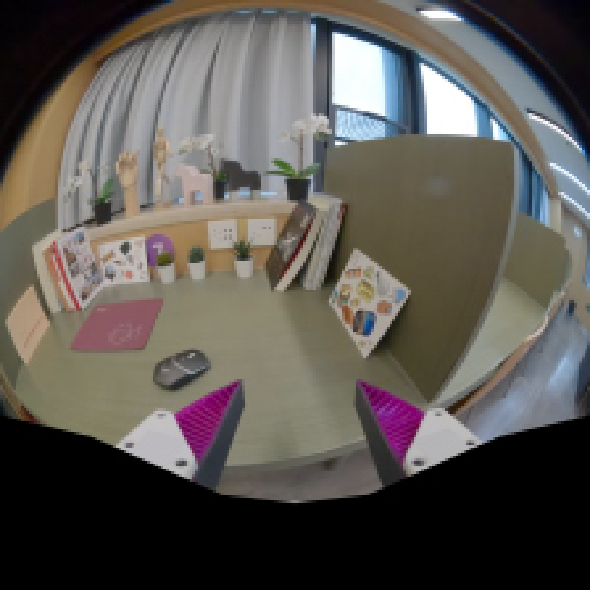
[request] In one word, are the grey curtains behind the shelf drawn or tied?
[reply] Drawn
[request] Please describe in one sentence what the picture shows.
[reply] The picture shows a gripper in front of a greenish desk with a computer mouse, books, sticker sheets and small potted plants, below a shelf holding orchids and figurines beside a curtained window.
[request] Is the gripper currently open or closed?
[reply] The gripper is open.
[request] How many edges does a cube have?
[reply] A cube has twelve edges.
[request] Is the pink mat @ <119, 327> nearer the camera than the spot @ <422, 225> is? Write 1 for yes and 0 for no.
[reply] 0
